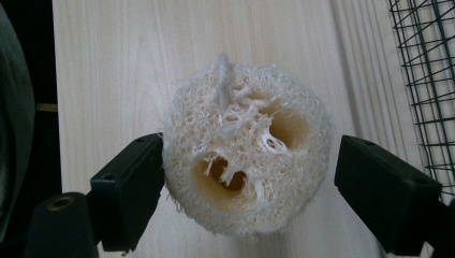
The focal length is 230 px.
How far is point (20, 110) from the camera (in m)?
0.263
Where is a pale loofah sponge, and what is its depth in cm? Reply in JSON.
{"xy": [247, 137], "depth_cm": 7.9}
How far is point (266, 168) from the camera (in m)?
0.079
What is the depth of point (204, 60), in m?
0.167
